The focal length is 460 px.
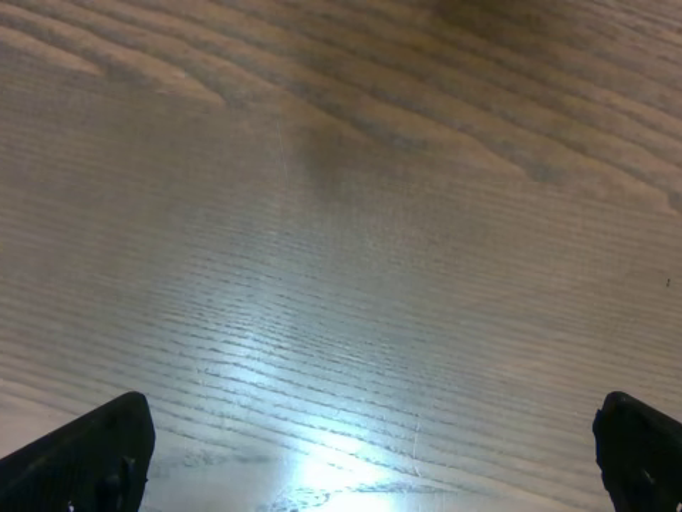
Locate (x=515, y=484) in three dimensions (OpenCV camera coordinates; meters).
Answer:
(0.101, 0.132, 0.260)

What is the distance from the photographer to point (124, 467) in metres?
0.088

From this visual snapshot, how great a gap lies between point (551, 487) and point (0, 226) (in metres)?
0.334

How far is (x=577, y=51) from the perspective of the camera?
0.229 metres

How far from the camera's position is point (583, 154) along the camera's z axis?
0.235m

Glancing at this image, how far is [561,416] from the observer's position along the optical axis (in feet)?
0.833

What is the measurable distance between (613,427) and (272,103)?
206 mm

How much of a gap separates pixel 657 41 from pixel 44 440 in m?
0.295

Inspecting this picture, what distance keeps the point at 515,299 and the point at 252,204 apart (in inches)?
5.89

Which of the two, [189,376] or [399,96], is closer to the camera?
[399,96]

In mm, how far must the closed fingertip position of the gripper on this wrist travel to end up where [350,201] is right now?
159

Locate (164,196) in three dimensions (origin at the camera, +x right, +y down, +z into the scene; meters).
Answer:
(-0.091, -0.030, 0.244)

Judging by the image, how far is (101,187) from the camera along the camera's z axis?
0.244m

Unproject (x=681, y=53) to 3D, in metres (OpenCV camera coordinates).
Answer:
(0.178, -0.106, 0.228)

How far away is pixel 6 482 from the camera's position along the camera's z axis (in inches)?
2.48

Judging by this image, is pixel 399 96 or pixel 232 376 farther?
pixel 232 376

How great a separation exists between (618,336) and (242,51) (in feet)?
0.828

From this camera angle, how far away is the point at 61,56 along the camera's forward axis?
9.30 inches

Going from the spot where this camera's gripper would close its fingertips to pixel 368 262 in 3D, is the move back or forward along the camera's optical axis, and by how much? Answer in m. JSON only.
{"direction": "forward", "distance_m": 0.150}

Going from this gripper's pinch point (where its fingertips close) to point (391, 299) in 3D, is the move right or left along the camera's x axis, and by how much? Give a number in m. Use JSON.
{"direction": "right", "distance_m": 0.022}

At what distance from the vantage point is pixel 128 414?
3.55 inches

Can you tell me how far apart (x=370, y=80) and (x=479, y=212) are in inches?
3.49

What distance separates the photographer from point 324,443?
25.9cm

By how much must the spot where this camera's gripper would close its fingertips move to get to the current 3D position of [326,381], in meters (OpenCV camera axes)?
(-0.013, 0.035, 0.159)
